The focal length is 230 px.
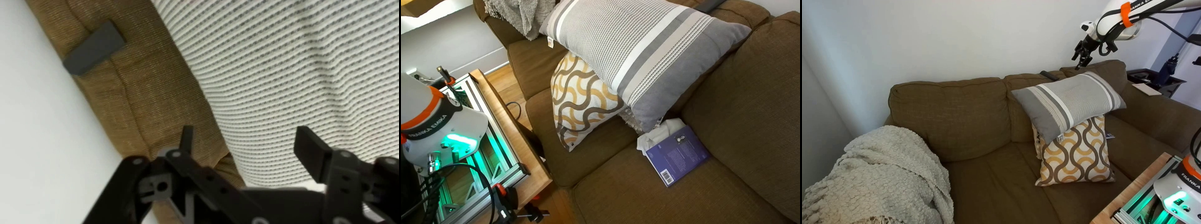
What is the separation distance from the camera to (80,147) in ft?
1.640

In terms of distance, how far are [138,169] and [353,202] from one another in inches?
3.37

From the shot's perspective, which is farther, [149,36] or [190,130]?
[149,36]

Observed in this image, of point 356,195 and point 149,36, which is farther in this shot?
point 149,36

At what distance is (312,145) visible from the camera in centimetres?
14.0

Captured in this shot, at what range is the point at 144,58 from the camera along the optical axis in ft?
1.432

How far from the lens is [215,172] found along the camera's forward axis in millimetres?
97

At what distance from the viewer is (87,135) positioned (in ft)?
1.662

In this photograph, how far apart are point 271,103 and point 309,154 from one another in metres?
0.090

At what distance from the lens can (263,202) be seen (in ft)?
0.288

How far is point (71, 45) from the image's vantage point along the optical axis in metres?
0.443

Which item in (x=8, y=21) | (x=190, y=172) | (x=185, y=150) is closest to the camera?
(x=190, y=172)

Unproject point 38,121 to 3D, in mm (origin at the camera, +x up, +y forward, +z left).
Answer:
(-16, 445, 316)

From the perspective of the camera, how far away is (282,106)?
22.6 cm

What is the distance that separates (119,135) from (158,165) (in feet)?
1.343

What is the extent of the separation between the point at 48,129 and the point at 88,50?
17.9 cm

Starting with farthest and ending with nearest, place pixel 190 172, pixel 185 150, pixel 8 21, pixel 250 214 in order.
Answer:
pixel 8 21, pixel 185 150, pixel 190 172, pixel 250 214

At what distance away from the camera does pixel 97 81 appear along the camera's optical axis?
0.457 meters

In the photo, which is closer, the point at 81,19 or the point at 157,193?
the point at 157,193

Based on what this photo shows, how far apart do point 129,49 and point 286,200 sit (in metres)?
0.411

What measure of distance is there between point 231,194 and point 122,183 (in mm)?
45

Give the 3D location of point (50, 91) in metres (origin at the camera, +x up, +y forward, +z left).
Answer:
(0.043, 0.457, 0.299)

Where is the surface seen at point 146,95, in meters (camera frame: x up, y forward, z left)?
(0.036, 0.459, 0.109)
